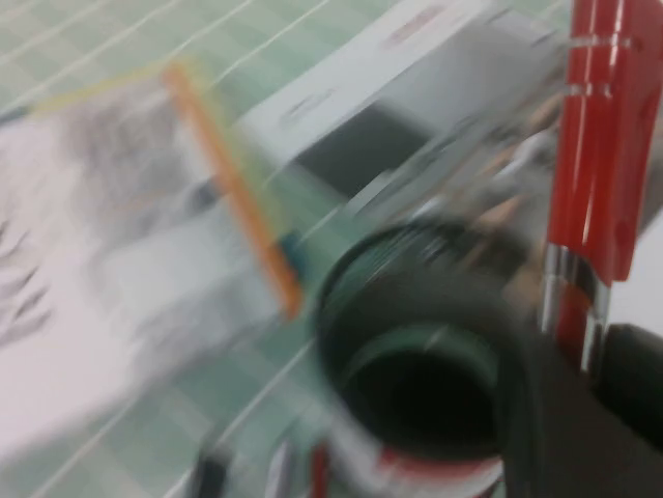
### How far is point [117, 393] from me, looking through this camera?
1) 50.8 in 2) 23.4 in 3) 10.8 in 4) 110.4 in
3) 10.8 in

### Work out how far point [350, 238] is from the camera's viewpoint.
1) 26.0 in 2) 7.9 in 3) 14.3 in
3) 14.3 in

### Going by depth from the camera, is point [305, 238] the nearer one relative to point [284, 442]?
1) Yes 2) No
2) No

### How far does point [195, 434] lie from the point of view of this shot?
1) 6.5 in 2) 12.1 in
2) 12.1 in

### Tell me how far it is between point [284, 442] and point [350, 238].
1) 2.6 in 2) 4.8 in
2) 4.8 in

